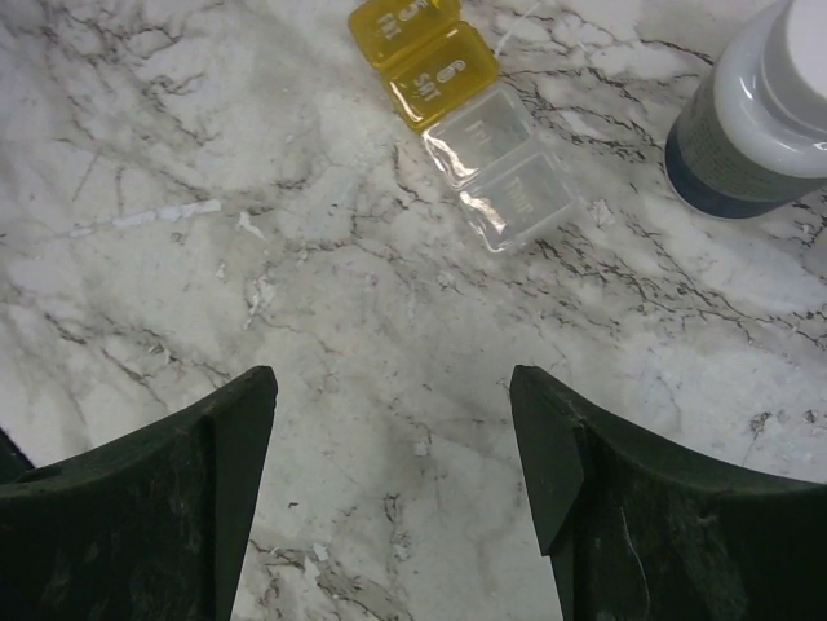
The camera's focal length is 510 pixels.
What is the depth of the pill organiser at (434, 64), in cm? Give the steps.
Real span ≈ 3.7 cm
Edge pixels: (422, 139), (506, 87)
Span in pixels = √((506 - 422)² + (139 - 87)²) = 99 px
Depth = focal length × real span / span in pixels = 510 × 3.7 / 99 = 19.1 cm
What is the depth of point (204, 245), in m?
0.244
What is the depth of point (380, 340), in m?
0.223
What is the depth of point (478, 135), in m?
0.191
